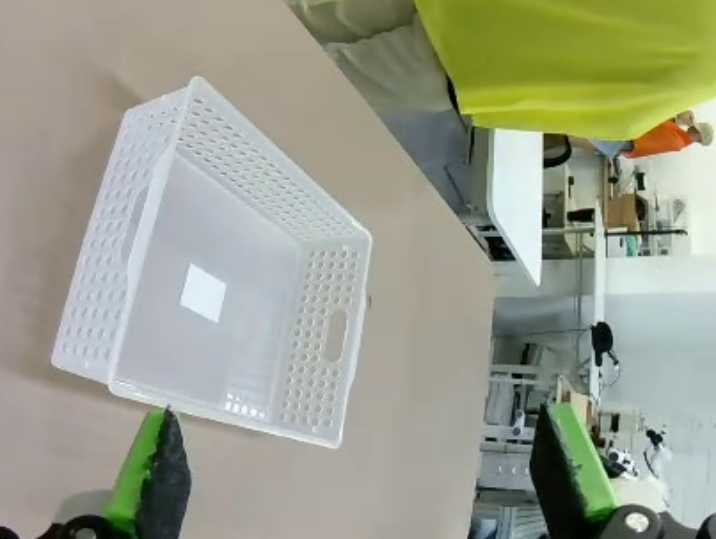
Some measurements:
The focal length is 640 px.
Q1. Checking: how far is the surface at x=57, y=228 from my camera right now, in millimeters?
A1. Around 393 mm

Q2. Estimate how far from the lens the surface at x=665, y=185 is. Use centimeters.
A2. Around 370.6 cm

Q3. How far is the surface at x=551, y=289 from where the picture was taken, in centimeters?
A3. Around 377.2 cm

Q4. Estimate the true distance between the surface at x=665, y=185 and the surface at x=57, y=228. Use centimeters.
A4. Around 396.8 cm

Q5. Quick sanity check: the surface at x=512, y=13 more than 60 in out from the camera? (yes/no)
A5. No

